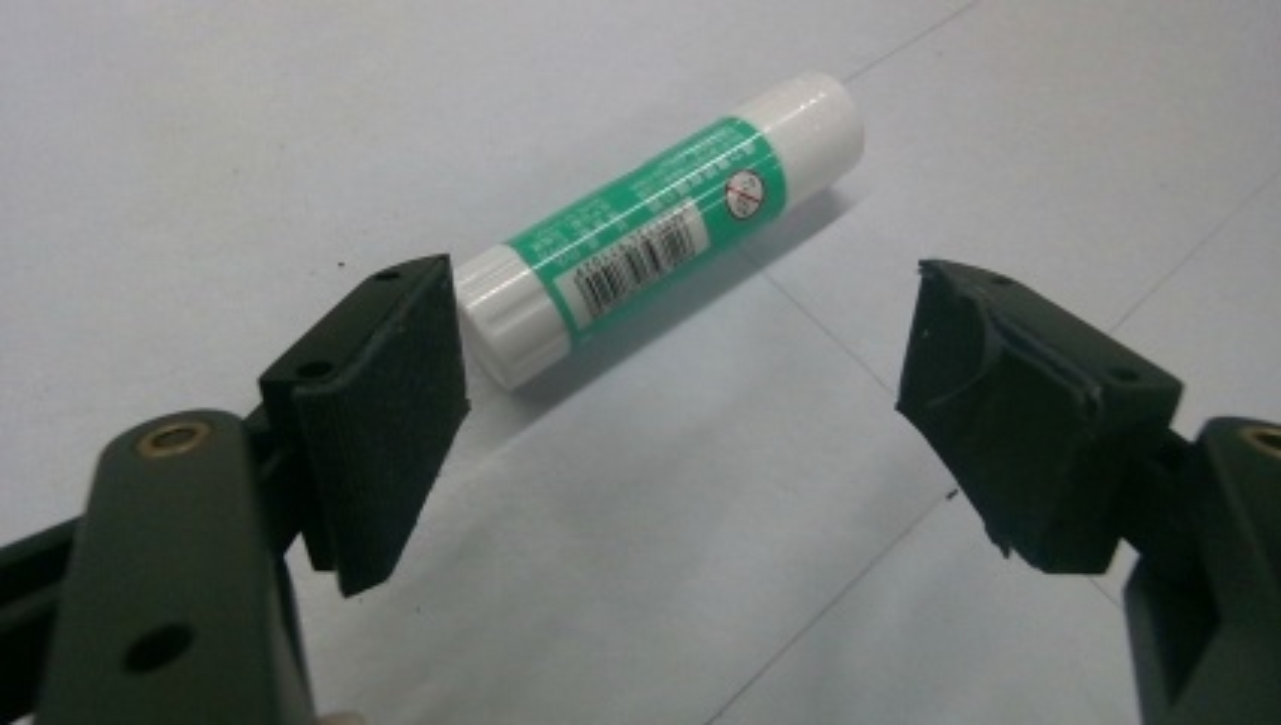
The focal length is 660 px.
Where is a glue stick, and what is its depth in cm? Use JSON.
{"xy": [599, 258], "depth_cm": 12.3}
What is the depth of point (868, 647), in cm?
11.5
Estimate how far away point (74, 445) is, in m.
0.130
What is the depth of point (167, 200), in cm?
15.9
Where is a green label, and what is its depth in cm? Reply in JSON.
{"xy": [681, 206], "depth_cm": 12.9}
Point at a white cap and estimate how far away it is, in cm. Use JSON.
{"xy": [802, 113], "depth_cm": 14.1}
